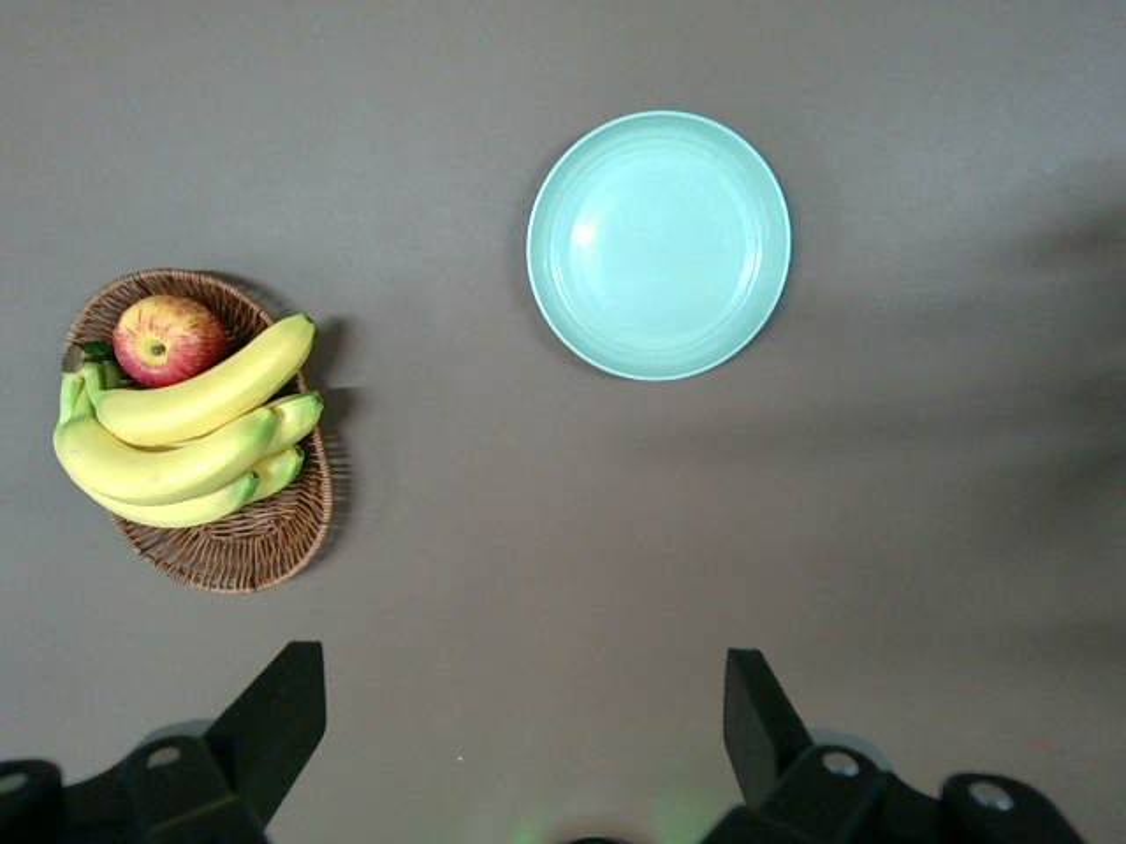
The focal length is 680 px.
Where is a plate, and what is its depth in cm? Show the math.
Pixel: (658, 227)
Edges: (658, 111), (658, 378)
Size in the image = 378 - 111 = 267 px
True size ≈ 19.8 cm
Distance from the camera = focal length * true size / size in the image = 680 * 19.8 / 267 = 50.4 cm
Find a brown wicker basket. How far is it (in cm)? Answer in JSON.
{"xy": [259, 545], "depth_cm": 60.8}
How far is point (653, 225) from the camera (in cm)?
53.0
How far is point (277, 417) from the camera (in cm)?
52.0
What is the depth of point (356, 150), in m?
0.53
